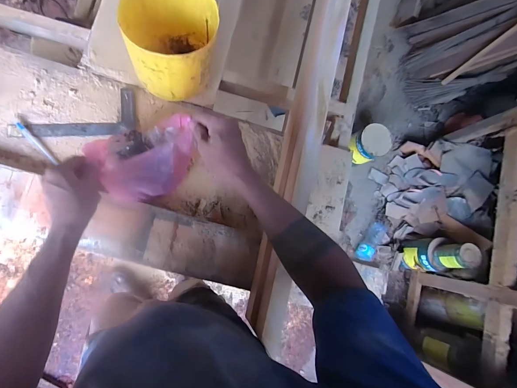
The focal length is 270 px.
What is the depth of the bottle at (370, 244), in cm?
140.2
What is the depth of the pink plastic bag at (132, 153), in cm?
47.7
